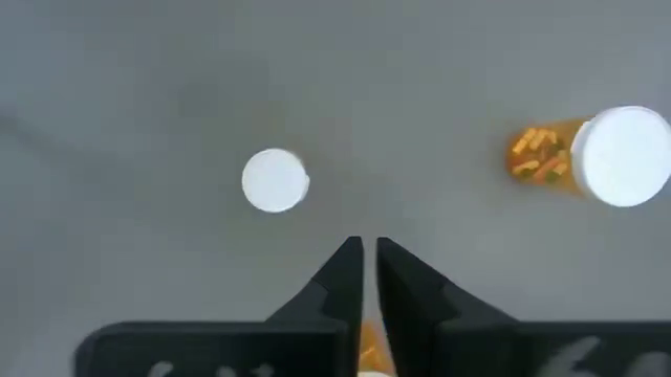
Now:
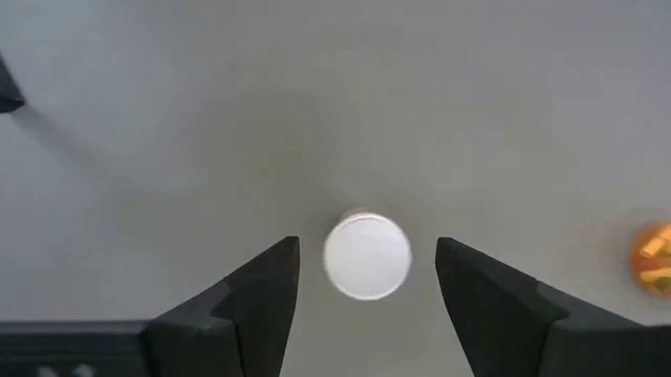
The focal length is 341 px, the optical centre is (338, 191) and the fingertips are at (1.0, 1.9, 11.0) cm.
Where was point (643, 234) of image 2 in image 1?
[513, 138]
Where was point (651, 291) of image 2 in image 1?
[522, 181]
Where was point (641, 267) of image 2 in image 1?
[512, 164]
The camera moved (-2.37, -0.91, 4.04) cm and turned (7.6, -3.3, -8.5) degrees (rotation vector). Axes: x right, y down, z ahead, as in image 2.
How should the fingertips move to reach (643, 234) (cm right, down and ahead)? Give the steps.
In image 1: (513, 138)
Lens distortion: small
Corrected for the turn = (513, 138) rotated by (-7.6, 3.3, 8.5) degrees = (540, 211)
Shift in x = 540 - 643 = -103 px
Pixels from centre = 540 - 338 = 202 px
Depth = (focal length * move right - pixels from centre * move ahead) / shift = (341 * (-2.37) - 202 * 4.04) / (-103) = (-808.17 - 816.08) / (-103) = -1624.25 / (-103) = 15.8 cm
Right of the camera ≈ 14.3 cm
Down from the camera ≈ 2.0 cm
From the fingertips = (right, down, depth) - fingertips = (14.3, 2.0, 15.8) - (1.0, 1.9, 11.0) = (13.3, 0.1, 4.8) cm
Between the fingers? no
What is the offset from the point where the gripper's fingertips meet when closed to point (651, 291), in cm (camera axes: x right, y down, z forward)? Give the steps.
In image 1: (522, 181)
Lens distortion: small
Corrected for the turn = (522, 181) rotated by (-7.6, 3.3, 8.5) degrees = (546, 257)
Shift in x = 546 - 651 = -105 px
Pixels from centre = 546 - 338 = 208 px
Depth = (focal length * move right - pixels from centre * move ahead) / shift = (341 * (-2.37) - 208 * 4.04) / (-105) = (-808.17 - 840.32) / (-105) = -1648.49 / (-105) = 15.7 cm
Right of the camera ≈ 14.6 cm
Down from the camera ≈ 4.7 cm
From the fingertips = (right, down, depth) - fingertips = (14.6, 4.7, 15.7) - (1.0, 1.9, 11.0) = (13.6, 2.8, 4.7) cm
Between the fingers? no
